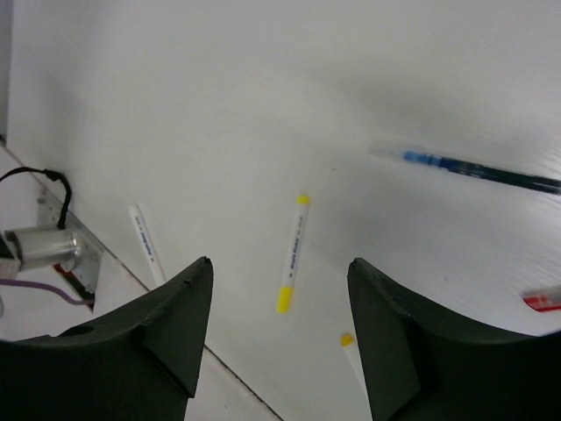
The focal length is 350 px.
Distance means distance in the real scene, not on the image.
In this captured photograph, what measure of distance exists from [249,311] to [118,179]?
27.0 centimetres

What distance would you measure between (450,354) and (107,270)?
1.823 ft

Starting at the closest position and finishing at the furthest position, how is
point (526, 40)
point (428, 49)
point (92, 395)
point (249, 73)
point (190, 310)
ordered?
point (92, 395) → point (190, 310) → point (526, 40) → point (428, 49) → point (249, 73)

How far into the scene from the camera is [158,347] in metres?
0.083

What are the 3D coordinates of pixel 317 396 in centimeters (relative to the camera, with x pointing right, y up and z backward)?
(3.1, -18.3, -34.6)

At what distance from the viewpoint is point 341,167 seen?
30.1 centimetres

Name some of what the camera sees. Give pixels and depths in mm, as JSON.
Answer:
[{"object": "yellow-capped pen", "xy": [294, 249], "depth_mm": 335}]

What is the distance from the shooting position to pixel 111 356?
2.41 inches

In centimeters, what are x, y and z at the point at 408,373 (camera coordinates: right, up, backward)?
(2.8, -3.7, -8.0)

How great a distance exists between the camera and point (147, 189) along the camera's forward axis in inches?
17.69

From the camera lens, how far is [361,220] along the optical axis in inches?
11.69

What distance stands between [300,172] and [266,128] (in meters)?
0.057

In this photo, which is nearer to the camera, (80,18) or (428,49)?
(428,49)

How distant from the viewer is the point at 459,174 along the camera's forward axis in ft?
0.825

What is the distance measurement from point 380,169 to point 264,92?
137 millimetres

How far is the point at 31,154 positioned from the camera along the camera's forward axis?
62.0 centimetres

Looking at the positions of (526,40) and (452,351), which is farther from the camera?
(526,40)

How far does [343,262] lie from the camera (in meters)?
0.312
